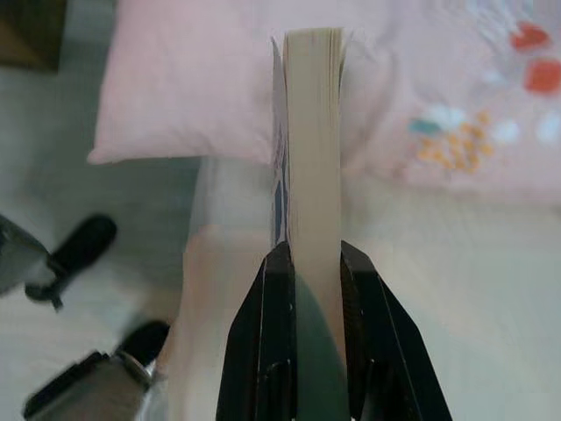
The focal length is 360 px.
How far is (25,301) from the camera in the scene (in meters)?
0.652

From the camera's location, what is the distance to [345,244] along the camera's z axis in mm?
98

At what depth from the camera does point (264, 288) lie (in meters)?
0.080

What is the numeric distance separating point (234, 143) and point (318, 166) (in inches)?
8.22

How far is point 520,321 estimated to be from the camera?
31.3cm

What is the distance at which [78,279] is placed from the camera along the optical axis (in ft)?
2.278

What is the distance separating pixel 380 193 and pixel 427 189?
0.130 ft

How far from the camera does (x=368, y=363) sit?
2.61 inches

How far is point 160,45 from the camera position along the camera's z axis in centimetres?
27.0

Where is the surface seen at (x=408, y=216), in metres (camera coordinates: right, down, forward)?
(0.112, 0.010, 0.307)

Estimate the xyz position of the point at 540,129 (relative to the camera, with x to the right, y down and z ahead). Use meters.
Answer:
(0.207, -0.060, 0.281)

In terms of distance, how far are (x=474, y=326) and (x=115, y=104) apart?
349 millimetres

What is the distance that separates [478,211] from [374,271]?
0.957 feet

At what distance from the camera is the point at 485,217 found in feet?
1.082

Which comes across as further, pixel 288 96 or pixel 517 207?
pixel 517 207

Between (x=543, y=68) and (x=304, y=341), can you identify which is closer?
(x=304, y=341)

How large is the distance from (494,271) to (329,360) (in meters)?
0.304

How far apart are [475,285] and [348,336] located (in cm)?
28.5

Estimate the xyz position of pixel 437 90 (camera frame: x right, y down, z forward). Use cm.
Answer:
(11.9, -8.6, 26.6)

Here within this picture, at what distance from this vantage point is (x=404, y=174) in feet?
1.023
